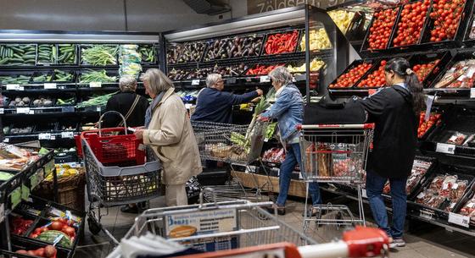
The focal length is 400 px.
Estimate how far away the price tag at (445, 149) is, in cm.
381.3
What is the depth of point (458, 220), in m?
3.48
